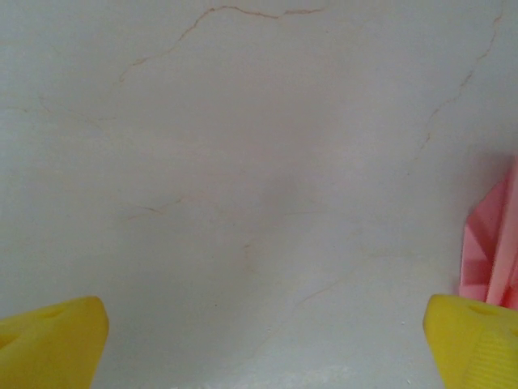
**Question:** Measured only along the gripper's pointing direction, how far away from the fingertips is the pink paper at [490, 243]? (in cm)
**Answer:** 11.9 centimeters

**Question:** How far must the arm move sideways so the gripper is aligned with the pink paper at [490, 243]? (in cm)
**Answer:** right: 16.2 centimeters

